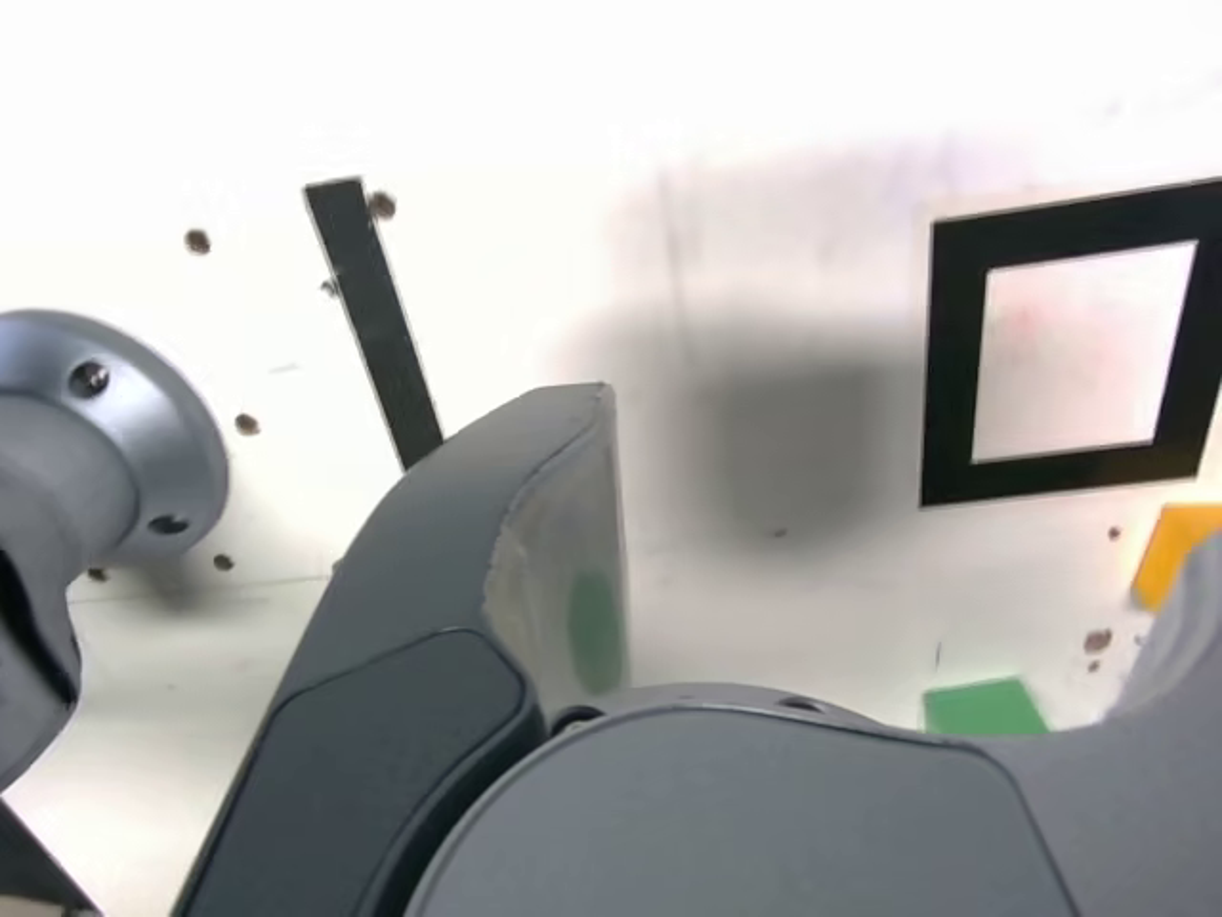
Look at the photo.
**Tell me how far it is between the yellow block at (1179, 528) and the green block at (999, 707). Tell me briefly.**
101 mm

